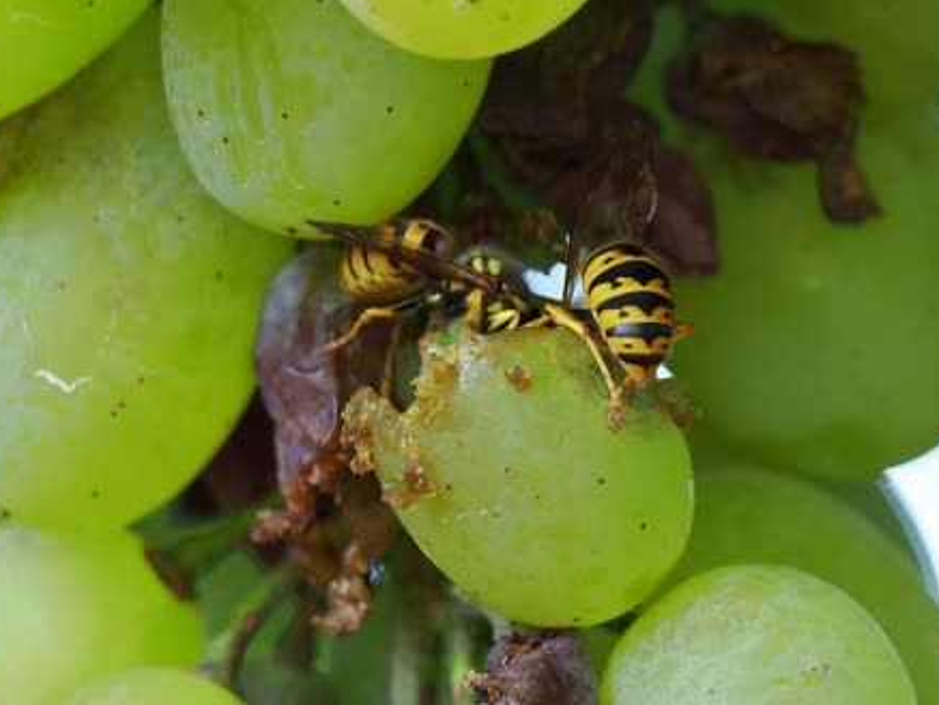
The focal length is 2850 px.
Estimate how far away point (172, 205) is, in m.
0.142
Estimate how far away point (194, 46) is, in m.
0.135
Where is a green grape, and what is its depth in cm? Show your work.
Location: (95, 308)
Opposite edges: (69, 527), (151, 11)
Span in the image = √((151 − 69)² + (527 − 11)²) = 522 px
Real span ≈ 2.6 cm
Depth = focal length × real span / span in the image = 2850 × 2.6 / 522 = 14.2 cm
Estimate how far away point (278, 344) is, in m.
0.142
